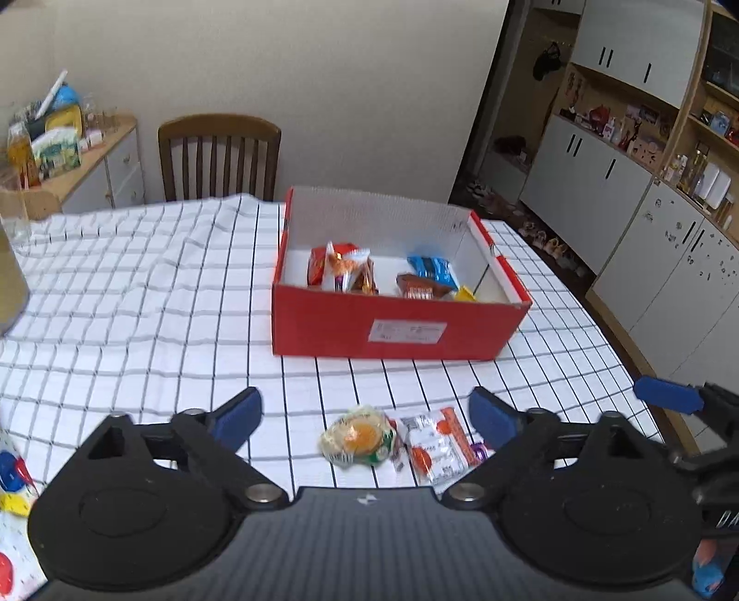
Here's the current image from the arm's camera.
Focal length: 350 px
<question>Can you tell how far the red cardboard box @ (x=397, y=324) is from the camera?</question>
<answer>about 34.9 centimeters</answer>
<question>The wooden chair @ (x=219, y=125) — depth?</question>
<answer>about 95.4 centimeters</answer>
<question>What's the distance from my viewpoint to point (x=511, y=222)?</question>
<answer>about 249.3 centimeters</answer>
